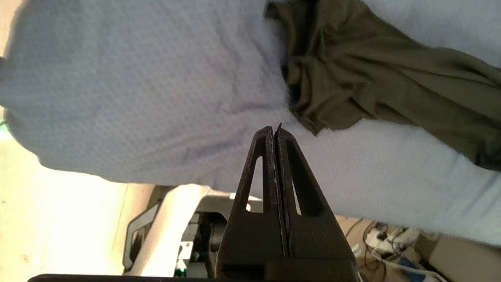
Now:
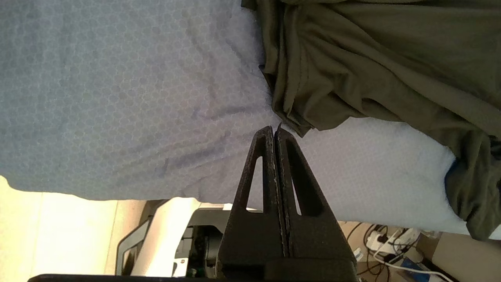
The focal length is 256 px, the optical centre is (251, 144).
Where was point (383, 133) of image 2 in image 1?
[393, 135]
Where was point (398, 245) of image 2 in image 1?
[397, 243]
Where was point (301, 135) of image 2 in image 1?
[314, 133]
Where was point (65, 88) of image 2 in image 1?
[101, 78]
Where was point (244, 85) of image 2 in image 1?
[265, 84]
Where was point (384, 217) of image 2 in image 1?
[386, 217]
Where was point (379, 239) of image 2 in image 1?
[378, 237]
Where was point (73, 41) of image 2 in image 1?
[111, 34]
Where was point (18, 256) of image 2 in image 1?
[33, 229]
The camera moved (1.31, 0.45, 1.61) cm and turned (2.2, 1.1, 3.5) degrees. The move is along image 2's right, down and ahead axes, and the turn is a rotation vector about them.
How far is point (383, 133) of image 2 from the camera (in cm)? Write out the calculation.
Same point in image 1: (393, 135)
Lens distortion: small
Without the rotation = (393, 135) rotated by (-2.2, -1.1, -3.5) degrees = (386, 136)
Parallax in x = 386 - 383 = 3 px, too small to triangulate
Depth: about 34.2 cm
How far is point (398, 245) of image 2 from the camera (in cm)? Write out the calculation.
Same point in image 1: (397, 243)
Lens distortion: small
Without the rotation = (397, 243) rotated by (-2.2, -1.1, -3.5) degrees = (399, 244)
Parallax in x = 399 - 398 = 1 px, too small to triangulate
Depth: about 138.8 cm
